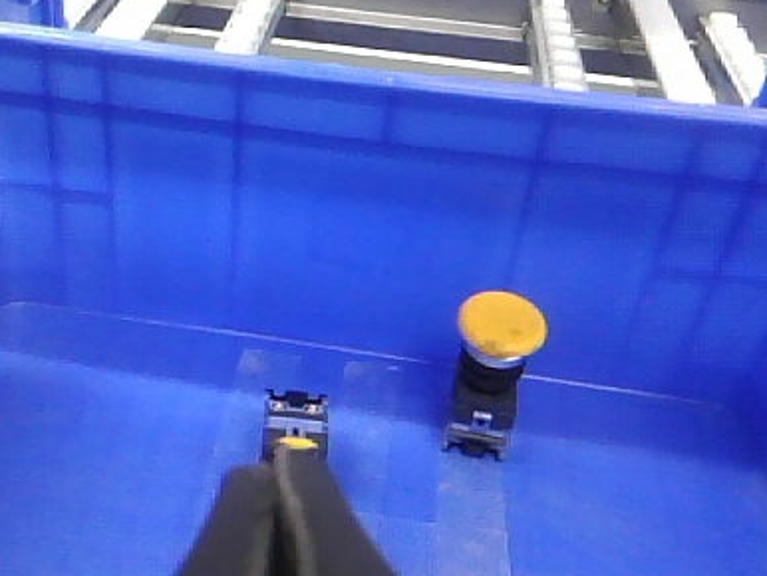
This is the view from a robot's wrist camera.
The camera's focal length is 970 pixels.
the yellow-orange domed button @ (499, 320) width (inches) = 1.4
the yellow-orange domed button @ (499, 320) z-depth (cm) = 41.7
